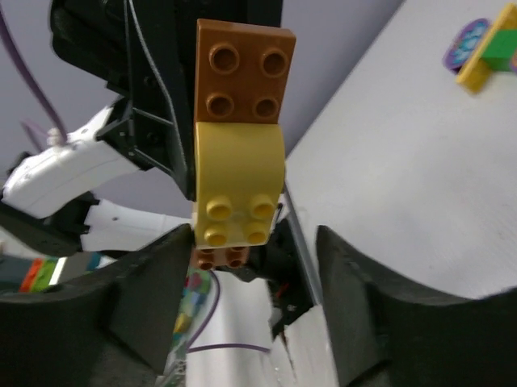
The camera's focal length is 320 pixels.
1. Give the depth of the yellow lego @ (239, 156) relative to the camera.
0.114 m
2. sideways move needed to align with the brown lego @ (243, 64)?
left 0.002 m
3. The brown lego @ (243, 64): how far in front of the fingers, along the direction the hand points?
0.019 m
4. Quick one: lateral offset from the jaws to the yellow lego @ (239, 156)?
left 0.004 m
